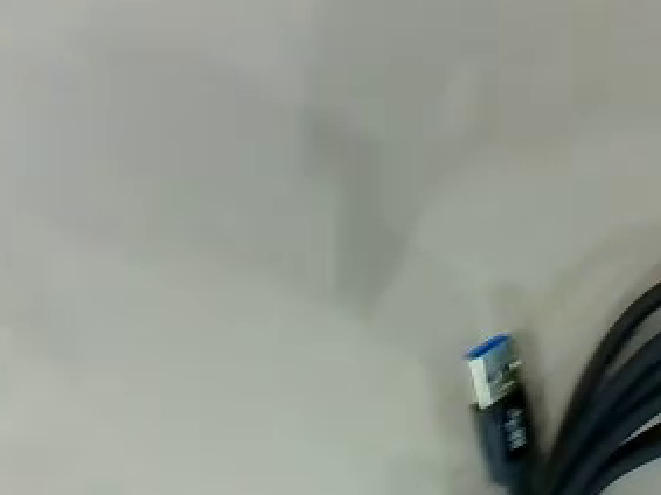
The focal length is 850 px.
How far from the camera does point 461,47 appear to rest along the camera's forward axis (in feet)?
0.582

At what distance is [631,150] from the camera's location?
176 mm

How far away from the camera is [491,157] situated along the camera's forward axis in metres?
0.182

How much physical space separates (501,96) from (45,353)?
129 millimetres

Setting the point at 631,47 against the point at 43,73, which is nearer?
the point at 631,47

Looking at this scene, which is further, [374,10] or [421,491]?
[421,491]

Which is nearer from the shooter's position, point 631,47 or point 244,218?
point 631,47

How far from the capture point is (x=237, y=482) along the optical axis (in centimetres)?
20.9

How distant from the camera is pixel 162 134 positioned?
0.632 ft

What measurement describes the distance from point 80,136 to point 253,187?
4.5 cm

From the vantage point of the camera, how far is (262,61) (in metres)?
0.185

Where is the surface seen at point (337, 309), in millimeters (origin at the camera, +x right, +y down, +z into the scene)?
(2, 14, 195)

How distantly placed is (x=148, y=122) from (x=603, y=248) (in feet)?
0.352

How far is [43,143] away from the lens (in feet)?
0.649

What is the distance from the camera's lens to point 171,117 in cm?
19.2

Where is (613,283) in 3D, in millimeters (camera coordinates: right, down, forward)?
(63, 7, 182)

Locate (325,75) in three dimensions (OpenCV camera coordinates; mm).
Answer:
(-1, -38, 184)

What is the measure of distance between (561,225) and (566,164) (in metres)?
0.014

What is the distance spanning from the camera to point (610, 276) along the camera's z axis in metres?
0.182

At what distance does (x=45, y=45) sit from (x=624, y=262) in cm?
14.4
